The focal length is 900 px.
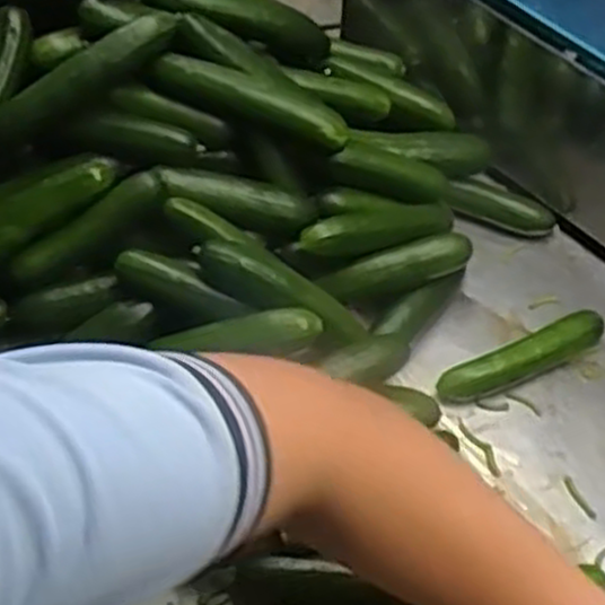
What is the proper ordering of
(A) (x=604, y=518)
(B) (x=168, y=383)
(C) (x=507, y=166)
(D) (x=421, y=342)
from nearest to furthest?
(B) (x=168, y=383) → (A) (x=604, y=518) → (D) (x=421, y=342) → (C) (x=507, y=166)

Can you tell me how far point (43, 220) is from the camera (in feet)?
1.99

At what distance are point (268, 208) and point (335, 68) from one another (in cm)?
15.5

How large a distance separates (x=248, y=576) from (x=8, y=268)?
0.25 m

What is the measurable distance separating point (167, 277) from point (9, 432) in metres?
0.33

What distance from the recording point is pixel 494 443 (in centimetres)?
62.0

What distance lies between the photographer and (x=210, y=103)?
2.058 feet

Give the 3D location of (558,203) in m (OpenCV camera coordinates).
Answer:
(0.202, -0.078, 0.711)

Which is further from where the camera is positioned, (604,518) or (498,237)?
(498,237)

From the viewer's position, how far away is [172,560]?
1.029ft

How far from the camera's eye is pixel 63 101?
0.61 meters

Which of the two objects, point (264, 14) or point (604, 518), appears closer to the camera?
point (604, 518)

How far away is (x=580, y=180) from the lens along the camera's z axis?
726mm

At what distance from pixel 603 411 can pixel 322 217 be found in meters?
0.24

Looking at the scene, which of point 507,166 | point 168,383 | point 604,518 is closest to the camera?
point 168,383

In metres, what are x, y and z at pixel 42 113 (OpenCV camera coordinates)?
(-0.179, -0.130, 0.609)

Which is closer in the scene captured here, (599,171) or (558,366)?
(558,366)

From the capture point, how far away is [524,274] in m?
0.69

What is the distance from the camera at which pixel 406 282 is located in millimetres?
641

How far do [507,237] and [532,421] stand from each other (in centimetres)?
15.5

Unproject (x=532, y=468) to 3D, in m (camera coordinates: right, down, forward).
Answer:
(0.154, 0.112, 0.612)

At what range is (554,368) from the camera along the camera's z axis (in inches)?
25.65

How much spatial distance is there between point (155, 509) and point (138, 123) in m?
0.38
